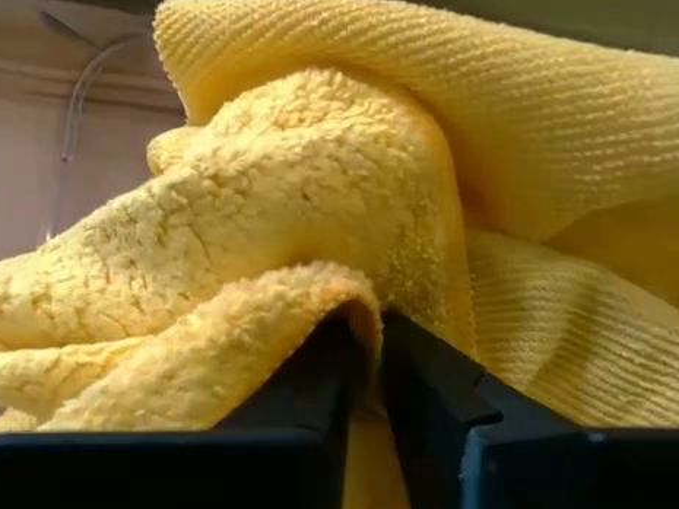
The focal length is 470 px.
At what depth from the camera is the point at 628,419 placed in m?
0.096

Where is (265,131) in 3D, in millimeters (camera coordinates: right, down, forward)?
(-14, -23, 90)

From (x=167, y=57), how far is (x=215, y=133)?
2.3 centimetres

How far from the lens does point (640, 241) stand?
10.3 centimetres

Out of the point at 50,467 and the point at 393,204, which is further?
the point at 393,204

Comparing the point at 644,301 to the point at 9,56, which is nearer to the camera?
the point at 644,301

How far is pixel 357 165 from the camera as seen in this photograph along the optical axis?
85 millimetres

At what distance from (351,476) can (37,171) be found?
0.432ft

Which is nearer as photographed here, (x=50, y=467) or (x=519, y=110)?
(x=50, y=467)

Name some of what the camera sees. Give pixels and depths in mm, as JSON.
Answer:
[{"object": "yellow towel", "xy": [346, 304], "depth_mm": 87}]

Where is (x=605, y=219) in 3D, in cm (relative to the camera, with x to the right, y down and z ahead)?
(5.6, -0.7, 10.0)

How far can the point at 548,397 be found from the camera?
0.102 meters

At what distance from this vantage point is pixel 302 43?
0.090m

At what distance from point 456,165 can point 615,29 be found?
63 millimetres

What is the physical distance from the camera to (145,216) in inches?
3.36

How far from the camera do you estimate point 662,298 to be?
0.107 meters

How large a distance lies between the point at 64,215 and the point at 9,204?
0.020 meters

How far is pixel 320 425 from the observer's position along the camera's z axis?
60 millimetres
